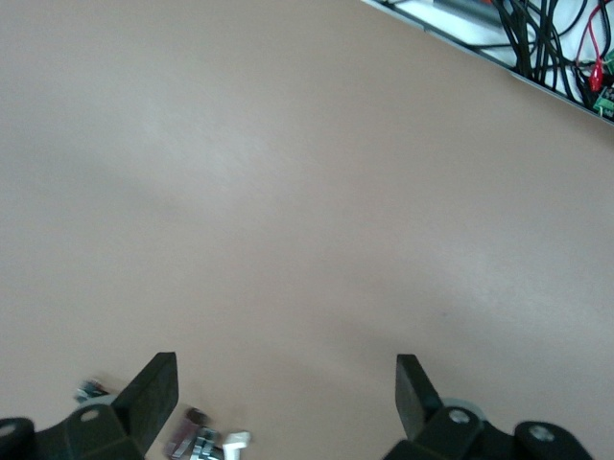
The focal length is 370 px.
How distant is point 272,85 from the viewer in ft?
1.559

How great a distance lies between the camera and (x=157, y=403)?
131 millimetres

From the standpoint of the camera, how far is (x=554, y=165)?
0.470 metres

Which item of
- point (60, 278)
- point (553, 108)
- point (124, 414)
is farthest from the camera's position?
point (60, 278)

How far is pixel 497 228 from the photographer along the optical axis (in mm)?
476

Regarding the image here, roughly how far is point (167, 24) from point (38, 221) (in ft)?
1.023

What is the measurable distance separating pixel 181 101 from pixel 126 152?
10.0 centimetres

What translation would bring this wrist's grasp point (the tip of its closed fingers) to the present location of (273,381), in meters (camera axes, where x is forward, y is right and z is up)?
(0.332, -0.038, -0.136)

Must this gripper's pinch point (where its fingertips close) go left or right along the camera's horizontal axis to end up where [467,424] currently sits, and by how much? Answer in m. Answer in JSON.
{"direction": "right", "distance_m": 0.053}

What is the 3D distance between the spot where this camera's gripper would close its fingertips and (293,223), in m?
0.329

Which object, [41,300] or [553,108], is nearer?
[553,108]

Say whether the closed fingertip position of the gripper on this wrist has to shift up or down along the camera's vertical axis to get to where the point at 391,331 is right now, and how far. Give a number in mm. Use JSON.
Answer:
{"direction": "down", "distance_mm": 65}

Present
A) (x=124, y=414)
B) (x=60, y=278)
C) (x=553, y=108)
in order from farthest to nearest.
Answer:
(x=60, y=278)
(x=553, y=108)
(x=124, y=414)

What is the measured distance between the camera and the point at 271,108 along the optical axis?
0.477 m

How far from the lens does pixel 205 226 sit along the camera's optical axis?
488mm

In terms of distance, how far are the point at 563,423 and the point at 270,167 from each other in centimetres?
51.3

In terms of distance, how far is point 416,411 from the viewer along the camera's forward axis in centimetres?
12.1

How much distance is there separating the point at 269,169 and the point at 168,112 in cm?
15.1

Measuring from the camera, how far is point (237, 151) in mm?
481

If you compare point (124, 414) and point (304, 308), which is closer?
point (124, 414)

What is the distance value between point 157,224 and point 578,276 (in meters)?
0.553

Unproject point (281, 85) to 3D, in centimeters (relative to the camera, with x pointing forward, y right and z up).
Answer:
(47.5, -3.6, 19.0)

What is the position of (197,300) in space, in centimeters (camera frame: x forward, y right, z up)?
(49.4, -15.0, -8.8)

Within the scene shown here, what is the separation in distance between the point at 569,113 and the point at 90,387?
717 mm

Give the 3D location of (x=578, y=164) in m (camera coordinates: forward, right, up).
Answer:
(0.469, 0.342, 0.089)

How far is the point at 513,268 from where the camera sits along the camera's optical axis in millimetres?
479
